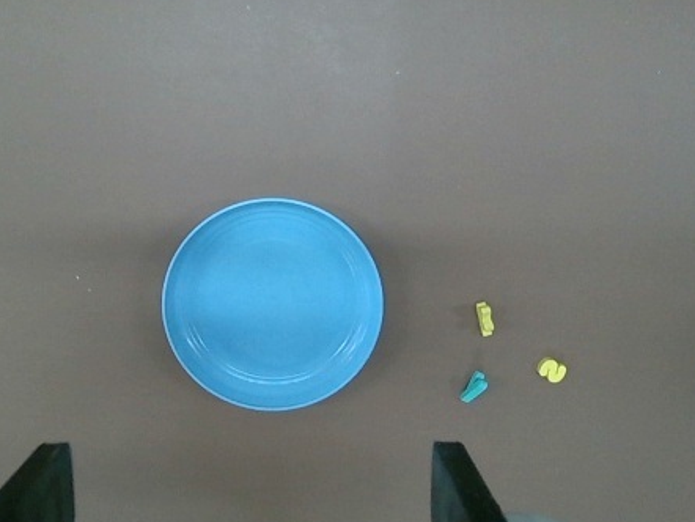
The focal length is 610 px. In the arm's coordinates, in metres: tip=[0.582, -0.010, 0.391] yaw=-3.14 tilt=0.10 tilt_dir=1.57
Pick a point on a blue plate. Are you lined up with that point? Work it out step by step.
Blue plate: at (272, 293)
Going straight down, the gripper lands at: (280, 212)
Error right in the picture: about -0.010 m
Error up in the picture: about -0.077 m
Picture right, in the arm's axes = (cos(yaw), sin(yaw)) = (cos(-3.14), sin(-3.14)) = (-1.000, -0.002)
Picture up, in the arm's axes = (-sin(yaw), cos(yaw)) = (0.002, -1.000)
Move = error right * picture right + error up * picture up = -0.010 * (-1.000, -0.002) + (-0.077) * (0.002, -1.000) = (0.010, 0.077) m
New position = tip + move = (0.582, -0.010) + (0.010, 0.077) = (0.592, 0.067) m
Distance to move = sqrt(0.010^2 + 0.077^2) = 0.078 m
Lined up (within 0.02 m)? 0.078 >= 0.02, so no
